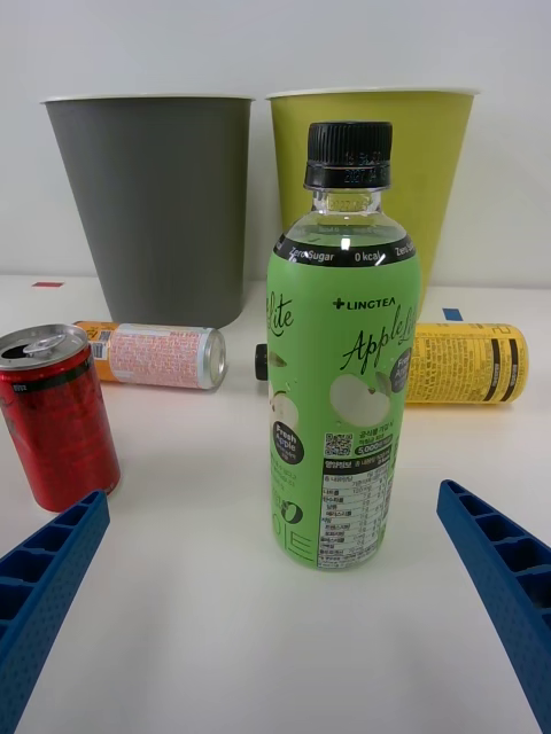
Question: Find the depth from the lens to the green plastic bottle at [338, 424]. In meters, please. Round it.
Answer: It's 0.18 meters away.

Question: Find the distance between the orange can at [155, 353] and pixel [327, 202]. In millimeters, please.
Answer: ~244 millimeters

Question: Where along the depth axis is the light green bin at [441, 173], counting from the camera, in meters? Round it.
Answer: 0.42 meters, roughly.

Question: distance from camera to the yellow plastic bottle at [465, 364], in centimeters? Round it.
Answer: The yellow plastic bottle at [465, 364] sits about 33 centimeters away.

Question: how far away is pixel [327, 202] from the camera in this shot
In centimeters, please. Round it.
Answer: I'd estimate 16 centimeters.

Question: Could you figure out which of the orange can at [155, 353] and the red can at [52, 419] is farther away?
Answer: I'd go with the orange can.

